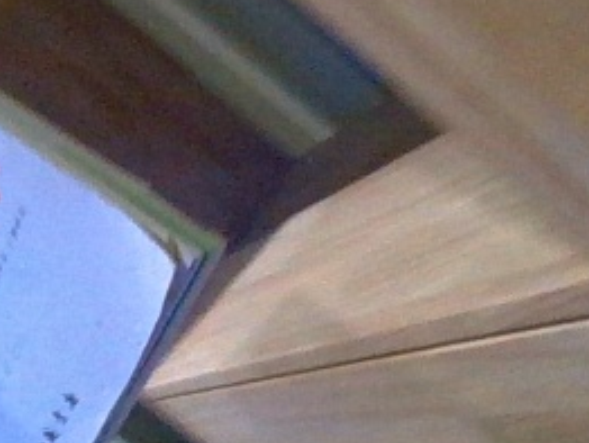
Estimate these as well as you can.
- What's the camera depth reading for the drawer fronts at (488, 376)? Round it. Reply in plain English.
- Roughly 17 inches from the viewpoint.
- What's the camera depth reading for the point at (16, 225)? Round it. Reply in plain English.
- Roughly 8 inches from the viewpoint.
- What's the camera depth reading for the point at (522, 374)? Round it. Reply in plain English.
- Roughly 16 inches from the viewpoint.
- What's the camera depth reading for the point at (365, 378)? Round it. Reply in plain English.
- Roughly 20 inches from the viewpoint.
